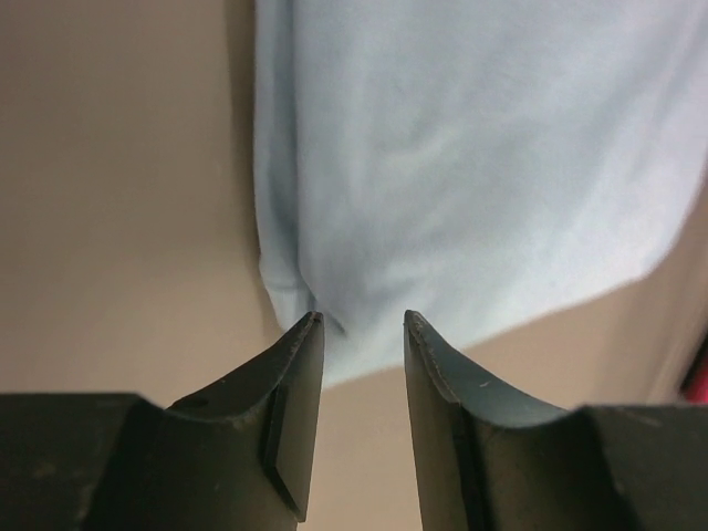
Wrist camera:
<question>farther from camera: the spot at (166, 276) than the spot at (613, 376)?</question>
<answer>no</answer>
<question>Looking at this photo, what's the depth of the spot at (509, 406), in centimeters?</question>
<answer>7 centimetres</answer>
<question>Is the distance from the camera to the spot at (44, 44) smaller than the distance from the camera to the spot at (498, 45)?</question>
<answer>yes</answer>
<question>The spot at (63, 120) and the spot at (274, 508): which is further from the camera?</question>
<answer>the spot at (63, 120)</answer>
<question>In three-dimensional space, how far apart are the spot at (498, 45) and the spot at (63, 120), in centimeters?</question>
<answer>14 centimetres</answer>
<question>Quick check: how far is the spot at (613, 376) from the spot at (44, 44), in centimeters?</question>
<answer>45 centimetres</answer>
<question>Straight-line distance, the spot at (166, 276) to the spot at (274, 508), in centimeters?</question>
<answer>11 centimetres</answer>
